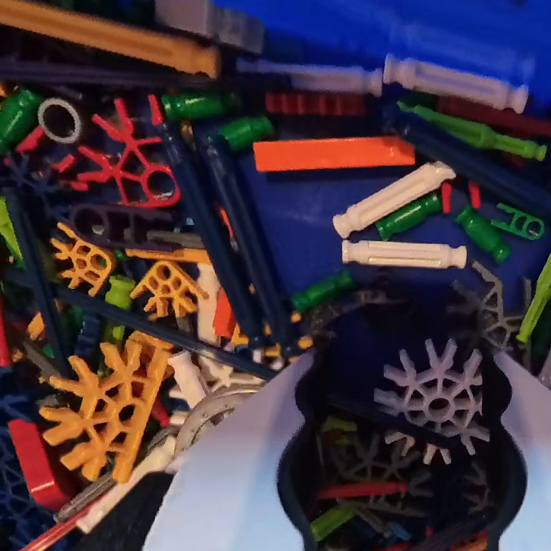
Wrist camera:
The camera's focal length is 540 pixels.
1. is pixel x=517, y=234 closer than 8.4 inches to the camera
Yes.
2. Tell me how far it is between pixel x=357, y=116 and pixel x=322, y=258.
About 1.4 inches.
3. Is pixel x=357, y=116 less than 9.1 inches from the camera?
Yes.
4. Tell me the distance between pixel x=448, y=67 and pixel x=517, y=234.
About 1.7 inches.
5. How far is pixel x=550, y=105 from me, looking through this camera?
About 5.2 inches.
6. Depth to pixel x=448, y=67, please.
About 5.1 inches.
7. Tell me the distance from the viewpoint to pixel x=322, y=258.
About 6.1 inches.
